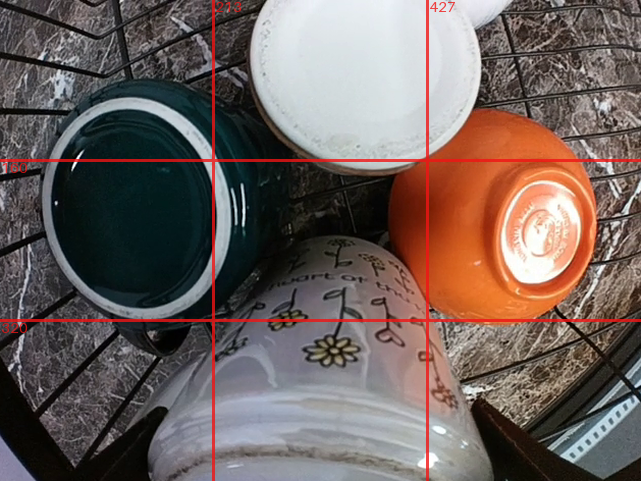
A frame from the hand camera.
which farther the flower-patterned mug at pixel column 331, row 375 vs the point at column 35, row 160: the point at column 35, row 160
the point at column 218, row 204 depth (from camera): 9cm
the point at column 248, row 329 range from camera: 9cm
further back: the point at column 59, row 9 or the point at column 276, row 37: the point at column 59, row 9
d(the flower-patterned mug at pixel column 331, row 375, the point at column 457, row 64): 8cm
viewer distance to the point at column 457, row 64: 8cm
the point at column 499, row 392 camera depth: 23cm
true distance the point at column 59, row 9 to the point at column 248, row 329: 27cm
